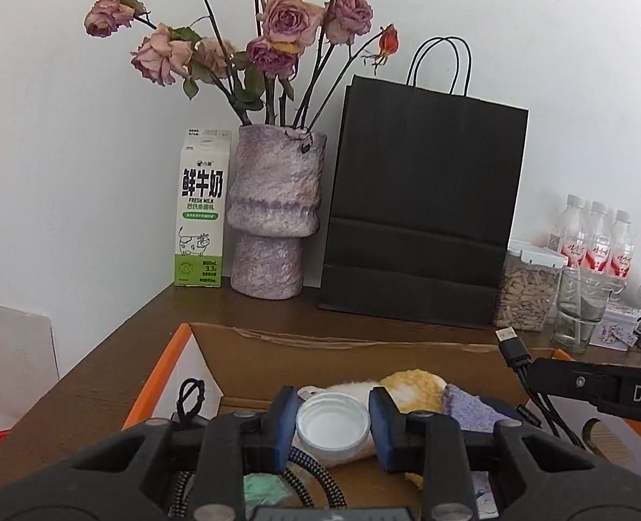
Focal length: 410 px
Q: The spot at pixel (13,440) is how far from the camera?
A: 21.5 cm
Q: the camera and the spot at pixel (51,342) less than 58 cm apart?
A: No
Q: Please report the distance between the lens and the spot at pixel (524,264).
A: 54.1 cm
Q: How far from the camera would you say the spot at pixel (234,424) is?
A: 9.2 cm
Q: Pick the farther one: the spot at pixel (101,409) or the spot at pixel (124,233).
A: The spot at pixel (124,233)
